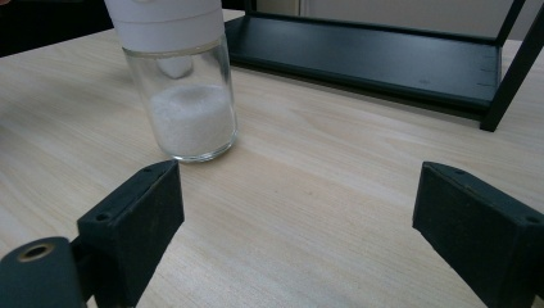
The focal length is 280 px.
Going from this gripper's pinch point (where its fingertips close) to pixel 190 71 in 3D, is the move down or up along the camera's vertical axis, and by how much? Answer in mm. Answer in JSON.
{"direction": "up", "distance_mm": 55}

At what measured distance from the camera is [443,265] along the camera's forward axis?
0.14m

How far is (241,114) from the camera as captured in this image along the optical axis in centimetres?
25.2

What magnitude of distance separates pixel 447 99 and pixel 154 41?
22.7 centimetres

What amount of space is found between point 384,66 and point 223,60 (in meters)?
0.21

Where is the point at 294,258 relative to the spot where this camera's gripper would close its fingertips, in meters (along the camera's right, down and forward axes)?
(0.003, 0.044, 0.029)

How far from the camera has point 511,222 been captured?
0.198 ft

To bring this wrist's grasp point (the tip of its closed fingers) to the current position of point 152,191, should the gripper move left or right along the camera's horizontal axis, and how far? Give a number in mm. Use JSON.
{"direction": "left", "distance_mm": 42}

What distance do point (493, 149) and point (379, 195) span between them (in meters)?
0.10

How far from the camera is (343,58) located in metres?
0.33

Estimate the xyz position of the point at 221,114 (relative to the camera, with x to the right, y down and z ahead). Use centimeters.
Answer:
(-3.2, -2.6, 18.1)

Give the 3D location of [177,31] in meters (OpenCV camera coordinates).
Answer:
(-0.046, -0.061, 0.138)

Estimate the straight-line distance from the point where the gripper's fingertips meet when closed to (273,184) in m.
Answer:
0.07

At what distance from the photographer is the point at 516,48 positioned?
375 mm

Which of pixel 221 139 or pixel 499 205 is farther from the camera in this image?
pixel 221 139

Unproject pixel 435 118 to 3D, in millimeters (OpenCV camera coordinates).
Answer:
(141, -31, 238)

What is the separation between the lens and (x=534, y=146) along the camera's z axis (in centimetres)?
20.4

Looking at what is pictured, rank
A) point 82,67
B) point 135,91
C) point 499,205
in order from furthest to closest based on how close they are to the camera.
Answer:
point 82,67 > point 135,91 > point 499,205

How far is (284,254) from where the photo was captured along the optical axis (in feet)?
0.47

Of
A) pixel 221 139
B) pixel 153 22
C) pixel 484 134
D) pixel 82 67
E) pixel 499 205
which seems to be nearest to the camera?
pixel 499 205

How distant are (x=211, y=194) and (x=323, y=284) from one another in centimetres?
8.6

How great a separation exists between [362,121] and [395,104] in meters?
0.05

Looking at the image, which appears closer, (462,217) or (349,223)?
(462,217)

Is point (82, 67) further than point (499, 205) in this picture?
Yes

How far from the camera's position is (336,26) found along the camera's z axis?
433mm

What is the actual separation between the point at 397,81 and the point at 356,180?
145 millimetres

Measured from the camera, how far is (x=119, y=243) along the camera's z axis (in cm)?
6.1
